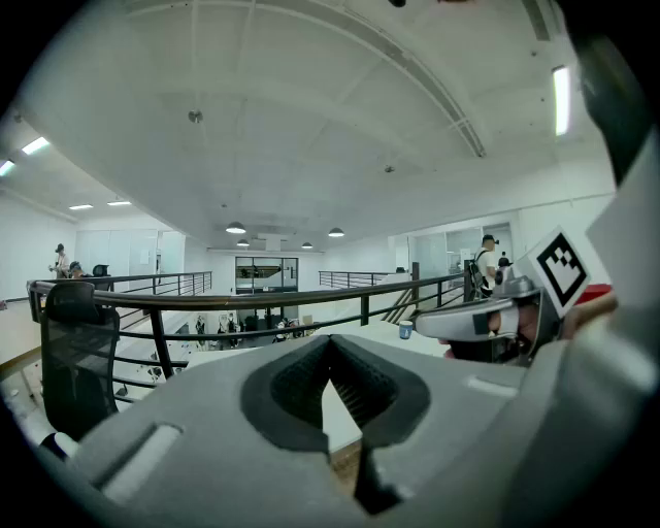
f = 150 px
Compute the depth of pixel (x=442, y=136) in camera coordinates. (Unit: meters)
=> about 2.29 metres
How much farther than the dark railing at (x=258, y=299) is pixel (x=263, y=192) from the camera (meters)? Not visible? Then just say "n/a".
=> about 3.37 metres
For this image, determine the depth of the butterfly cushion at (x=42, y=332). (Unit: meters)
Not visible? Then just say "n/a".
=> n/a
